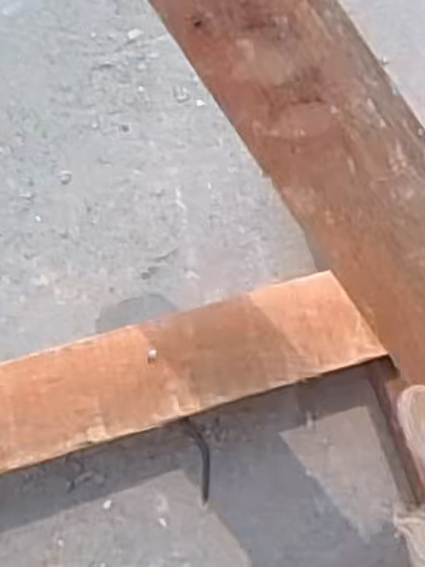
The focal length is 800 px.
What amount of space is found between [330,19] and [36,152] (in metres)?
0.33

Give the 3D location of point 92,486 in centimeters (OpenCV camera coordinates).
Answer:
(-8.0, 13.1, 54.4)

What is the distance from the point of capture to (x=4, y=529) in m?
0.54

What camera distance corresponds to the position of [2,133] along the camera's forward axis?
1.809ft

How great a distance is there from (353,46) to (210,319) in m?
0.23

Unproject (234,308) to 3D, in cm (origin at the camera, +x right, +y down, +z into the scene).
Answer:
(1.2, 1.3, 47.4)

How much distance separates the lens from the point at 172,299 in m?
0.56

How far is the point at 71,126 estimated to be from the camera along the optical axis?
0.56 metres

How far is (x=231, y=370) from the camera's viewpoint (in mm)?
464

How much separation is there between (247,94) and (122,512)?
13.85 inches

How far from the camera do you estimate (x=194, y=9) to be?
268mm

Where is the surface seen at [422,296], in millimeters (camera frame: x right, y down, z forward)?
(73, 4, 286)

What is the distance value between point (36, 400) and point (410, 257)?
0.795 ft

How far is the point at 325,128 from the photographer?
0.897 feet

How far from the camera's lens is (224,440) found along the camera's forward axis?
552mm

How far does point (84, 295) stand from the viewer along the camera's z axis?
0.55m

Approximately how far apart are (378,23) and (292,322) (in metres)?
0.25

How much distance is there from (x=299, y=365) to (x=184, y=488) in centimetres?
13.6
